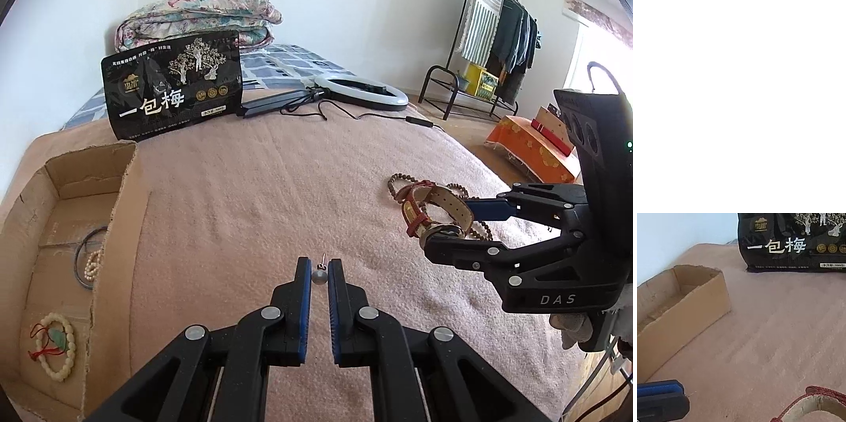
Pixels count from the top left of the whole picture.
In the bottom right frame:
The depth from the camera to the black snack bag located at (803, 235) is 42.6 centimeters.
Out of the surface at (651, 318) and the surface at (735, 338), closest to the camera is the surface at (735, 338).
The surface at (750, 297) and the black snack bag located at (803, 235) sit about 15.3 centimeters from each other.
